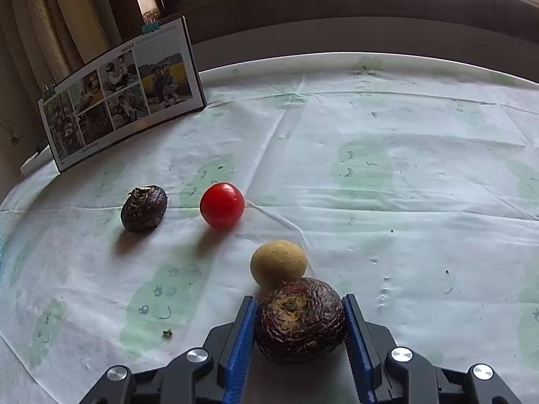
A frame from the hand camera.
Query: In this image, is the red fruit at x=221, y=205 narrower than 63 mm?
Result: Yep.
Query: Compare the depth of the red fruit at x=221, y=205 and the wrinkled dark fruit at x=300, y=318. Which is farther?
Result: I think the red fruit.
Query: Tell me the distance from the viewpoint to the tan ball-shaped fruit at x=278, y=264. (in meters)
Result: Depth: 0.128 m.
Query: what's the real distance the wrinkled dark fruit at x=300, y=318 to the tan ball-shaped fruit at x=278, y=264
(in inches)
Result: It comes to 1.4 in.
